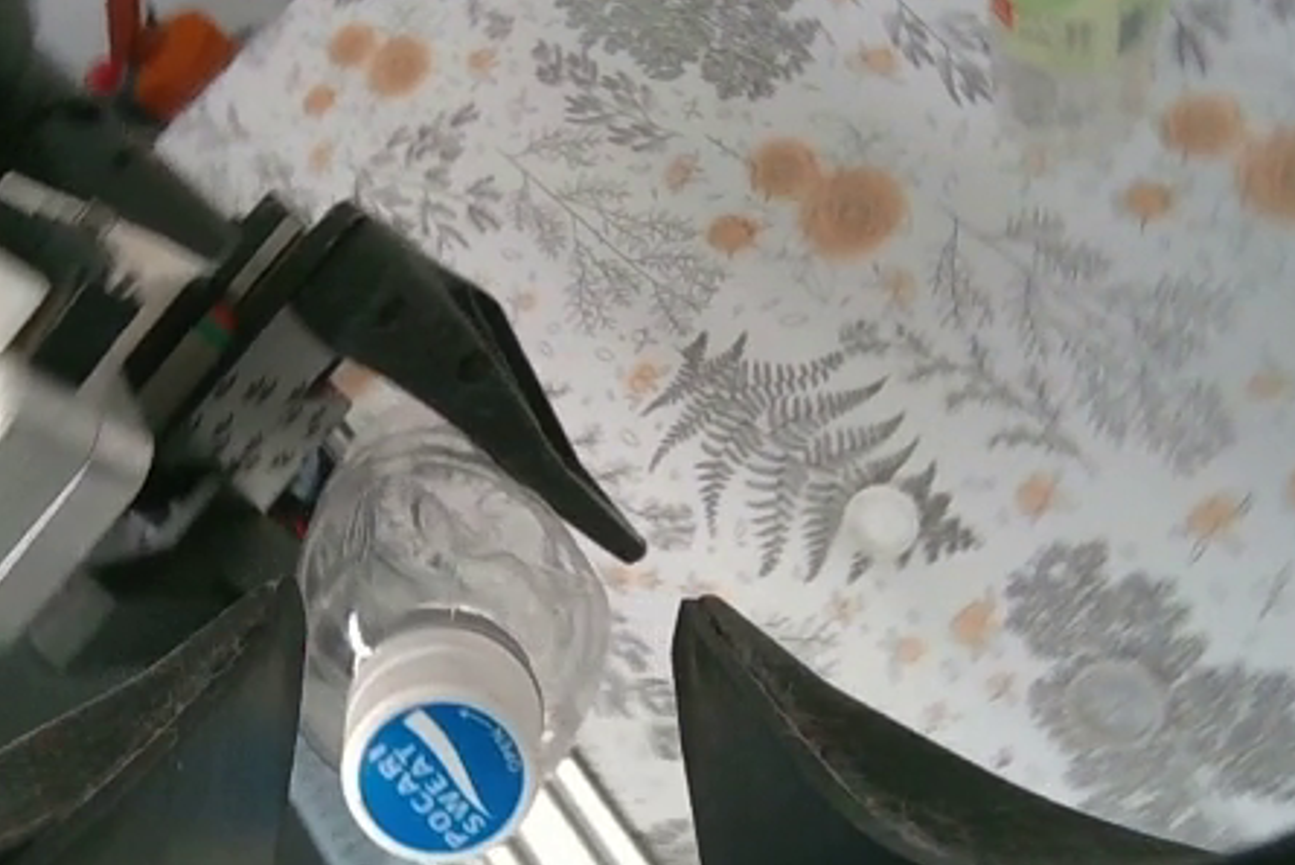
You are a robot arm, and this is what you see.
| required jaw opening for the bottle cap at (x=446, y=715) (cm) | 3 |
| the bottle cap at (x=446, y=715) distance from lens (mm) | 164 |
